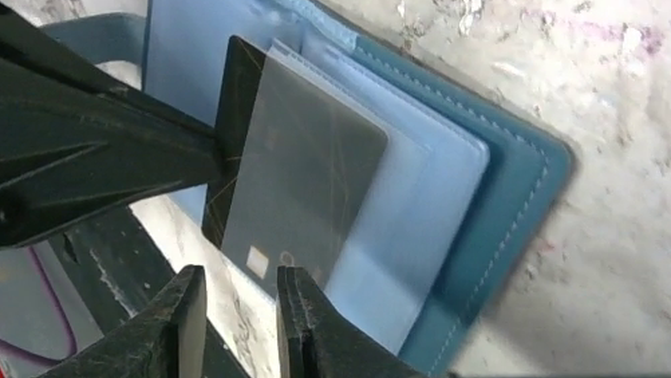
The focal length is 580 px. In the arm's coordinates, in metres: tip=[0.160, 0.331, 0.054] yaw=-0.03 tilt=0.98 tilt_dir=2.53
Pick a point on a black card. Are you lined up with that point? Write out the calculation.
Black card: at (314, 145)
Spot straight below the gripper: (332, 239)
Error right in the image ≈ -0.007 m
Error up in the image ≈ 0.027 m
Image right, in the arm's axes = (cos(yaw), sin(yaw)) = (cos(-0.03), sin(-0.03)) = (1.000, -0.030)
Image up, in the arm's axes = (-sin(yaw), cos(yaw)) = (0.030, 1.000)
Move = error right · image right + error up · image up = -0.007 · (1.000, -0.030) + 0.027 · (0.030, 1.000) = (-0.006, 0.027) m
Target = tip + move = (0.160, 0.331) + (-0.006, 0.027) = (0.154, 0.358) m
Distance to move = √((-0.006)² + 0.027²) = 0.028 m
Lined up (within 0.02 m)? 0.028 ≥ 0.02, so no
